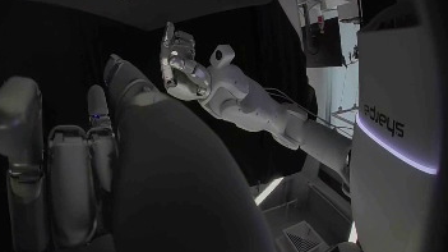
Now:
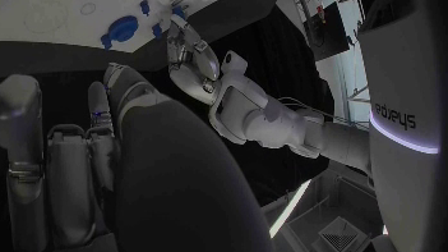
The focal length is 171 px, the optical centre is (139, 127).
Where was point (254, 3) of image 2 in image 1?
out of view
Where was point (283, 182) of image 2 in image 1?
[257, 172]
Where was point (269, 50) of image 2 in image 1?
[263, 41]
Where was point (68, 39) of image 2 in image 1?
out of view
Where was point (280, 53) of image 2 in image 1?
[273, 46]
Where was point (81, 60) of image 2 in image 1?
out of view
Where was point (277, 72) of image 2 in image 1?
[267, 64]
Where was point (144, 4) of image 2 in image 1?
out of view
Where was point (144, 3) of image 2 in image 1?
out of view
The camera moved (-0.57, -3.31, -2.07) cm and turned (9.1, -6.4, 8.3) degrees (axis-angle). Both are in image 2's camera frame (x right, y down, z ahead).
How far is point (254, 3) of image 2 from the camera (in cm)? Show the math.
Same point in image 1: out of view, so can't triangulate
Depth by eye ≈ 39.8 cm
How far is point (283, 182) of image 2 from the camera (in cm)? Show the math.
Same point in image 1: (257, 172)
Lens distortion: too large to triangulate
Depth by eye ≈ 101.1 cm
